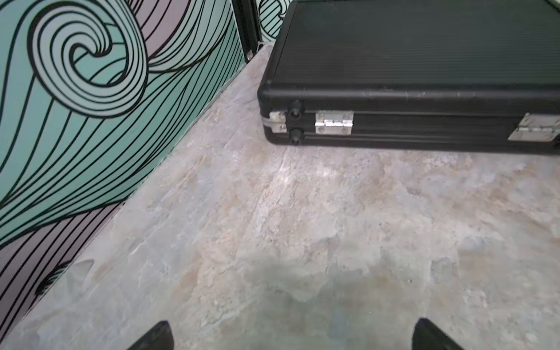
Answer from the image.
Judging by eye, the point at (x=235, y=176) is 251 millimeters from the camera.
Looking at the point at (x=212, y=343) and the point at (x=190, y=268), the camera sits closer to the point at (x=212, y=343).
Of the two, the point at (x=353, y=144) and the point at (x=154, y=149), the one nearest the camera is the point at (x=353, y=144).
Between the point at (x=101, y=319) and the point at (x=57, y=252), the one that lies farther from the camera is the point at (x=57, y=252).
The actual distance between the point at (x=212, y=343) and the point at (x=190, y=268) is close to 57 millimeters.
